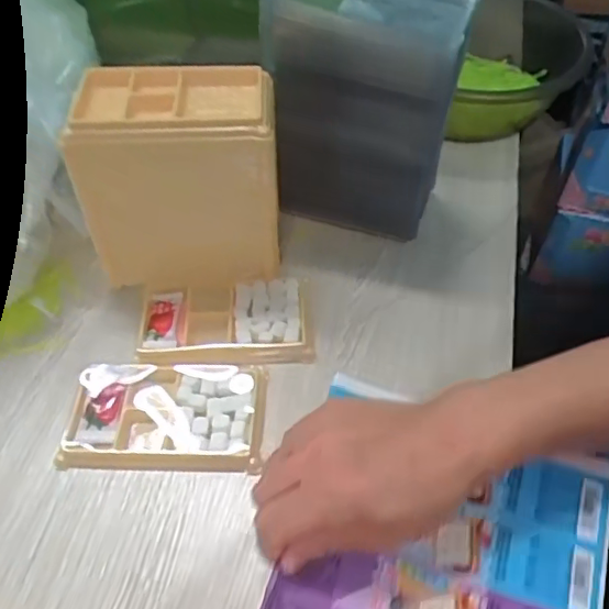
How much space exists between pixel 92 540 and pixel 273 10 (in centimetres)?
37.2

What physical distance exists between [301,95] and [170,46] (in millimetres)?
346

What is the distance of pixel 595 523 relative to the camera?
0.351m

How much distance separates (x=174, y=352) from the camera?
0.460m

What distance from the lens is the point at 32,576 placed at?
0.368 meters

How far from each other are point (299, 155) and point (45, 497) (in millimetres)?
323

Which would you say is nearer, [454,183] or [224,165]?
[224,165]

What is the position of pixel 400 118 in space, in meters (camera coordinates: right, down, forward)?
(0.071, -0.138, 0.455)

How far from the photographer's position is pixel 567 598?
0.330 m

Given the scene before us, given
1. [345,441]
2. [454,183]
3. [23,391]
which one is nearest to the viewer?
[345,441]

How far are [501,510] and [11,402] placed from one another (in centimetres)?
34.6

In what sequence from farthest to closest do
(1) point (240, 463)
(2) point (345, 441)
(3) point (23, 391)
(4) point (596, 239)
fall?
(4) point (596, 239)
(3) point (23, 391)
(1) point (240, 463)
(2) point (345, 441)

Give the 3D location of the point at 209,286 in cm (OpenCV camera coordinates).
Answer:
(-7.8, -1.5, 50.7)

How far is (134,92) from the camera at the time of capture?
0.435 m

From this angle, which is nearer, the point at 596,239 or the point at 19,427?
the point at 19,427

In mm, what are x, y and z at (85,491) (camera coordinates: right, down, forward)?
(-144, 123, 403)

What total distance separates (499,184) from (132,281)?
0.347 metres

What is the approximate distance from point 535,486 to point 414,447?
0.345 ft

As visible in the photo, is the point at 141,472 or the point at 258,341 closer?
the point at 141,472

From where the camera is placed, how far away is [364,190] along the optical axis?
51.8 centimetres

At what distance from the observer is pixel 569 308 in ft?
2.753

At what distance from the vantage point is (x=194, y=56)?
74.9 cm

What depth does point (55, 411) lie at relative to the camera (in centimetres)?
44.2
